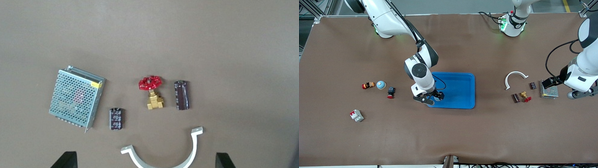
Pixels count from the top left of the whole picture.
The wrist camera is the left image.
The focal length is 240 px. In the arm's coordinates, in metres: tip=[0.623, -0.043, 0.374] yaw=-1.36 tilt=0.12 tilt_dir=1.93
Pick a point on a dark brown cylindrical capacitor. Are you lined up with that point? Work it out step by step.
Dark brown cylindrical capacitor: at (182, 94)
Spot straight below the gripper: (176, 88)
Gap right in the picture ≈ 0.012 m
Gap up in the picture ≈ -0.014 m
Picture right, in the arm's axes = (cos(yaw), sin(yaw)) = (cos(-1.36), sin(-1.36)) = (0.209, -0.978)
Picture up, in the arm's axes = (-sin(yaw), cos(yaw)) = (0.978, 0.209)
Move = gap right × picture right + gap up × picture up = 0.012 × (0.209, -0.978) + (-0.014) × (0.978, 0.209) = (-0.011, -0.015) m
New position = tip + move = (0.623, -0.043) + (-0.011, -0.015) = (0.612, -0.058) m
Length of the move = √((-0.011)² + (-0.015)²) = 0.019 m
Lined up (within 0.02 m)? 0.019 < 0.02, so yes
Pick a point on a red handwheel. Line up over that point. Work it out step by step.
Red handwheel: at (149, 82)
Spot straight below the gripper: (176, 88)
Gap right in the picture ≈ -0.057 m
Gap up in the picture ≈ 0.013 m
Picture right, in the arm's axes = (cos(yaw), sin(yaw)) = (cos(-1.36), sin(-1.36)) = (0.209, -0.978)
Picture up, in the arm's axes = (-sin(yaw), cos(yaw)) = (0.978, 0.209)
Move = gap right × picture right + gap up × picture up = -0.057 × (0.209, -0.978) + 0.013 × (0.978, 0.209) = (0.001, 0.058) m
New position = tip + move = (0.623, -0.043) + (0.001, 0.058) = (0.624, 0.015) m
Length of the move = √(0.001² + 0.058²) = 0.058 m
Lined up already (within 0.02 m)? 0.058 ≥ 0.02, so no
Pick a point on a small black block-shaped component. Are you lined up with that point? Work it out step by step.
Small black block-shaped component: at (115, 118)
Spot straight below the gripper: (176, 88)
Gap right in the picture ≈ -0.139 m
Gap up in the picture ≈ -0.071 m
Picture right, in the arm's axes = (cos(yaw), sin(yaw)) = (cos(-1.36), sin(-1.36)) = (0.209, -0.978)
Picture up, in the arm's axes = (-sin(yaw), cos(yaw)) = (0.978, 0.209)
Move = gap right × picture right + gap up × picture up = -0.139 × (0.209, -0.978) + (-0.071) × (0.978, 0.209) = (-0.098, 0.121) m
New position = tip + move = (0.623, -0.043) + (-0.098, 0.121) = (0.525, 0.078) m
Length of the move = √((-0.098)² + 0.121²) = 0.156 m
Lined up (within 0.02 m)? 0.156 ≥ 0.02, so no
